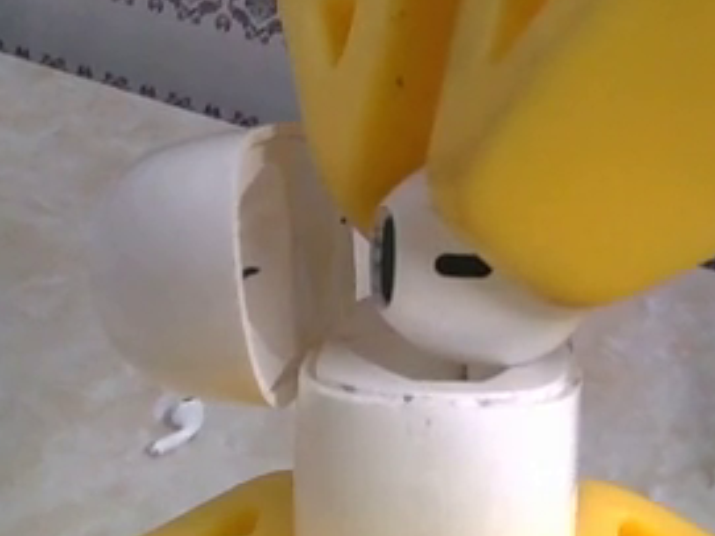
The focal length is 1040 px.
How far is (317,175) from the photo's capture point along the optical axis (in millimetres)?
83

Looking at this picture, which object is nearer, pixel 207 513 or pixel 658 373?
pixel 207 513

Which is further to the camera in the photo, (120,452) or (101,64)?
(101,64)

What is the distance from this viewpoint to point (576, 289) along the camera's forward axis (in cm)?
6.8

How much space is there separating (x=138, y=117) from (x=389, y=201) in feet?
2.33

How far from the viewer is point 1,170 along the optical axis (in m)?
0.66

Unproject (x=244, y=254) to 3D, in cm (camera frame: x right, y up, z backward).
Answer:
(-0.8, 0.1, -7.2)

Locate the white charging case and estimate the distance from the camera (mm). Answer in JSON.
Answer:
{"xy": [439, 521], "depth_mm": 67}

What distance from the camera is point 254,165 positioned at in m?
0.08

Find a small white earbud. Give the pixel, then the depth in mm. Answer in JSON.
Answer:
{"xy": [449, 275], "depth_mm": 69}

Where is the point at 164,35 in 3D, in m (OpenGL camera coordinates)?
(-0.156, 0.189, -0.843)

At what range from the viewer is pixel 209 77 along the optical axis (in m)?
0.85

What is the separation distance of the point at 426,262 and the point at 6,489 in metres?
0.42

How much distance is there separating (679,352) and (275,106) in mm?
388

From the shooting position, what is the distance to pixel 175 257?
73 mm

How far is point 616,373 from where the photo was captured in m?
0.58

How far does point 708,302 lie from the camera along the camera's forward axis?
0.66 metres

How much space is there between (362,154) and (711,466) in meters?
0.50

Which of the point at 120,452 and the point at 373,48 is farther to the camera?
the point at 120,452
